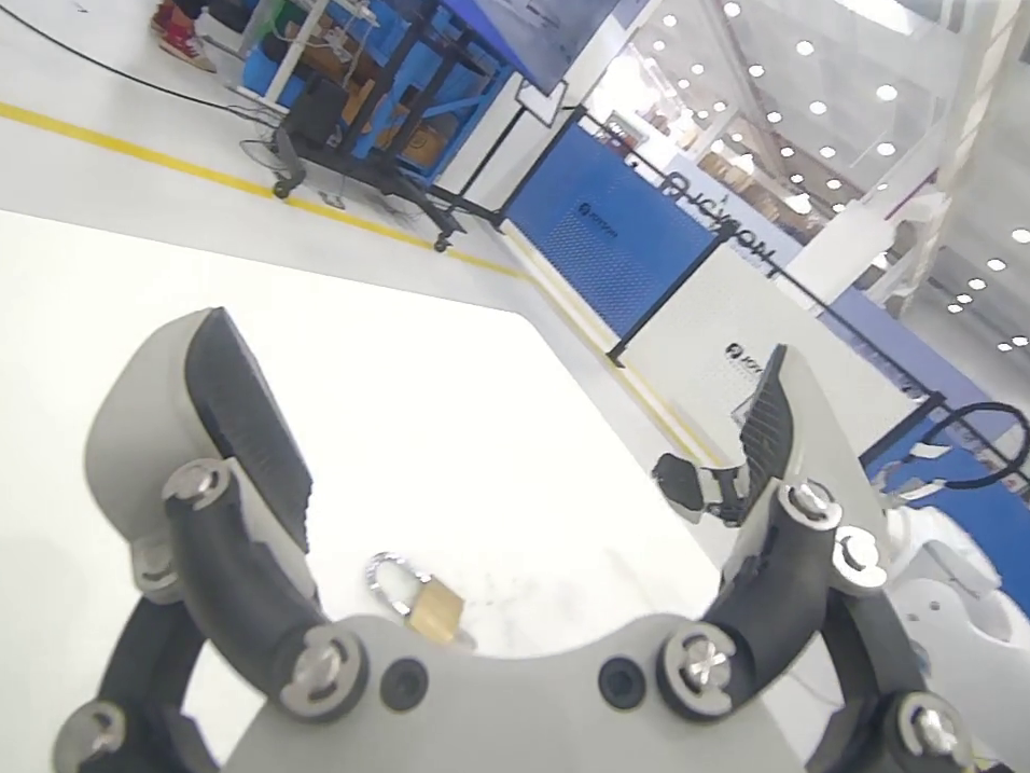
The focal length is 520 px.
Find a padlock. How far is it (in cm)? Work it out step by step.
Location: (434, 613)
Edge pixels: (369, 561), (457, 628)
Apparent size = √((457 − 369)² + (628 − 561)²) = 111 px
True size ≈ 7.8 cm
Depth = focal length × true size ÷ apparent size = 520 × 7.8 ÷ 111 = 36.5 cm
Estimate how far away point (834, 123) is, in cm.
551.7
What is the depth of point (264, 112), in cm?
271.6
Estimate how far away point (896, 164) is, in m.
5.146
